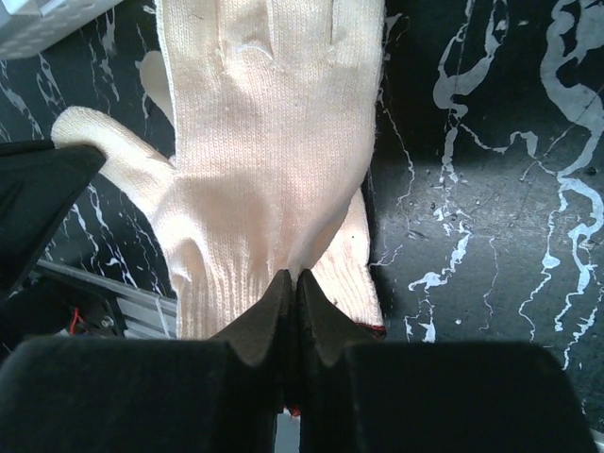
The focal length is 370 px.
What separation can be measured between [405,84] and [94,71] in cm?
21.1

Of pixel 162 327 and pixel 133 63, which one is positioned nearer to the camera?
pixel 133 63

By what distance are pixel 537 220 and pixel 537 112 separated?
0.048m

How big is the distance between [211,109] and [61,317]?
1.199 ft

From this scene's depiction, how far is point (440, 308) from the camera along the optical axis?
0.211 m

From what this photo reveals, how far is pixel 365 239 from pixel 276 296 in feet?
0.355

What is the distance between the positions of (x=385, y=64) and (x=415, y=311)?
0.138 m

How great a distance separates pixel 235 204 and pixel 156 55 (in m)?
0.120

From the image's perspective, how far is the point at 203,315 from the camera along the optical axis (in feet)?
0.572

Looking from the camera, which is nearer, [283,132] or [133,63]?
[283,132]

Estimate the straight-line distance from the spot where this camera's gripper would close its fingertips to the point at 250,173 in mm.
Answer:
54

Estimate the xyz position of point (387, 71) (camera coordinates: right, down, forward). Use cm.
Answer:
(3.8, -7.2, 16.7)

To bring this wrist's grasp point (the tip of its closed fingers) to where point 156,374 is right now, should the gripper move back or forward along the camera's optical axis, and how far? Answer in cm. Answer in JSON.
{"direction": "back", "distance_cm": 11.9}

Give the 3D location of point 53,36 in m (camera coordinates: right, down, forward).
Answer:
(-0.159, -0.124, 0.233)

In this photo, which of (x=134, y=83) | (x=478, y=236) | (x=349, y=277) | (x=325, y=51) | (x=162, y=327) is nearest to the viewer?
(x=325, y=51)

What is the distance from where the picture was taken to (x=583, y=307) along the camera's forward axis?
0.174 m

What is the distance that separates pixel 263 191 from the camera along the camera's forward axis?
0.549 ft

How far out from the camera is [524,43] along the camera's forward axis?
0.140 metres

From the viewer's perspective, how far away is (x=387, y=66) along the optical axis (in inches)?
6.52

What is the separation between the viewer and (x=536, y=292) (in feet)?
0.595

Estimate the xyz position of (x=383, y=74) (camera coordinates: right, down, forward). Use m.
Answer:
(0.037, -0.071, 0.168)

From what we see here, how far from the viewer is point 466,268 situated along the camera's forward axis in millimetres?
193

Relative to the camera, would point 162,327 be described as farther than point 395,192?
Yes

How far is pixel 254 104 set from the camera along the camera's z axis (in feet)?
0.552

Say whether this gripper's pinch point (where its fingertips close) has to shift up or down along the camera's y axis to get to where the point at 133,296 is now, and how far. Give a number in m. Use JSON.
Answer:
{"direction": "down", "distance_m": 0.047}

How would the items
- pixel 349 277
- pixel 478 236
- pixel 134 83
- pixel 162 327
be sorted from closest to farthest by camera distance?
pixel 478 236 < pixel 349 277 < pixel 134 83 < pixel 162 327

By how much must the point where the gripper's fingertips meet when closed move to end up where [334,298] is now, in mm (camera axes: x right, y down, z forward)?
(21, 21, 71)
